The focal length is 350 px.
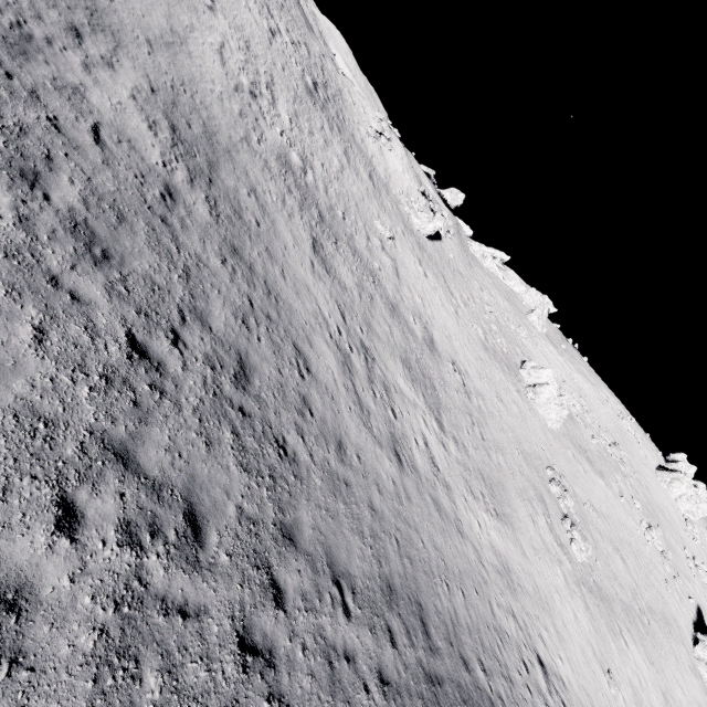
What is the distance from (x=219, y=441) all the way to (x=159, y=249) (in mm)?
5244

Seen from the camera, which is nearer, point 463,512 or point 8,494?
point 8,494

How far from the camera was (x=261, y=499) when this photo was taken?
25.7 ft

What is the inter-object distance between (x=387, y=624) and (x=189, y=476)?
6.68 metres

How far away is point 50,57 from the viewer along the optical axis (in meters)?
9.06

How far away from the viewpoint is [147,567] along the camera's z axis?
5.41 metres

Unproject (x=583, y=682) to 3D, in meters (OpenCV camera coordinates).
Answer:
(11.37, 16.23, 17.45)

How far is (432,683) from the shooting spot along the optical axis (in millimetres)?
9516

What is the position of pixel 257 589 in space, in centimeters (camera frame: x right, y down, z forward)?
(-182, 448, 672)

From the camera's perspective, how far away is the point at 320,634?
24.2 feet

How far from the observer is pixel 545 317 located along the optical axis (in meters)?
53.2

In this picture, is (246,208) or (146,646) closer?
(146,646)

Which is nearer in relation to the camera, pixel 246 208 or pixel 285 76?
pixel 246 208

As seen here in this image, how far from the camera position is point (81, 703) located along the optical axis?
4156 mm

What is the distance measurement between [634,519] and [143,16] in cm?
5078

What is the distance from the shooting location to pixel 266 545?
737 centimetres

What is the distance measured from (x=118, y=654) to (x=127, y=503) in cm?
192

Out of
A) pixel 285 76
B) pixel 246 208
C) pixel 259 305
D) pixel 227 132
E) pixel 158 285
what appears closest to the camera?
pixel 158 285

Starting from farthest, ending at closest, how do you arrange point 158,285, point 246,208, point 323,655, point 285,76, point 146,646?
point 285,76
point 246,208
point 158,285
point 323,655
point 146,646

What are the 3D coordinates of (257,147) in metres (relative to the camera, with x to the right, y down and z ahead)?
(-4.82, -10.39, 17.83)

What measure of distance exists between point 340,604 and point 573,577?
854 inches

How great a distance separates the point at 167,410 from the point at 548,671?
19.9 meters

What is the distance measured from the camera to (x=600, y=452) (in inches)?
1510
